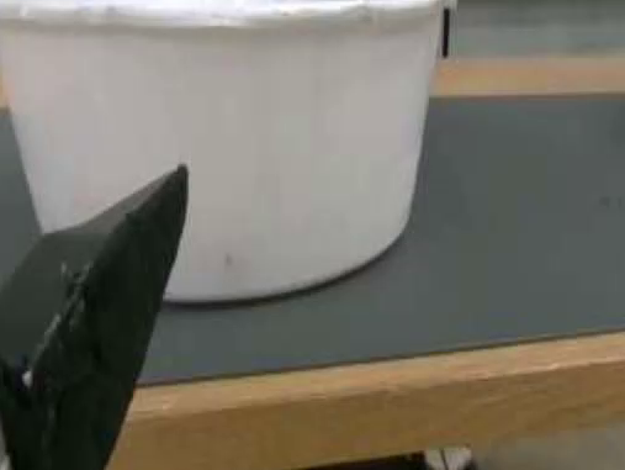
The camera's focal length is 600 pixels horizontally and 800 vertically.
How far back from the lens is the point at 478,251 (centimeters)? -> 32.5
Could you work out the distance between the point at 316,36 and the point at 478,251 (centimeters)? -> 14.1
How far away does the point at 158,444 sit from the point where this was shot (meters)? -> 0.239
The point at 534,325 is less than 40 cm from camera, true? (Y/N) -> Y
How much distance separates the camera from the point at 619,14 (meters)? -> 3.118
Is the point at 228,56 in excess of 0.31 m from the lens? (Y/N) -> N
